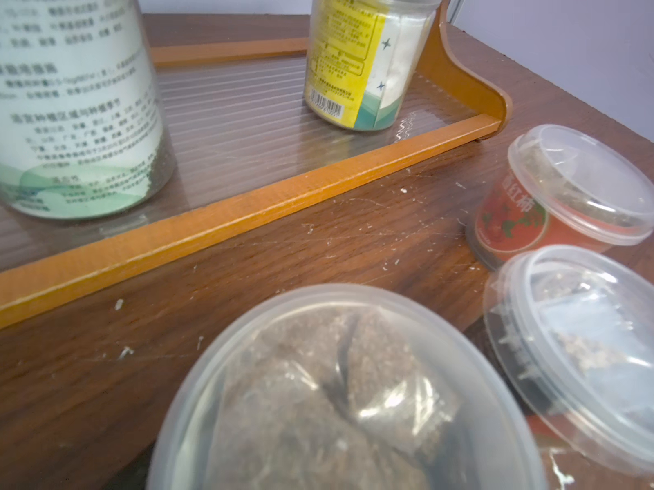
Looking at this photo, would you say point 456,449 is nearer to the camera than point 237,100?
Yes.
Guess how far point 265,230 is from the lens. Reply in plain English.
The depth is 0.165 m.
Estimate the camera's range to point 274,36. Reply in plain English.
Roughly 0.333 m from the viewpoint.
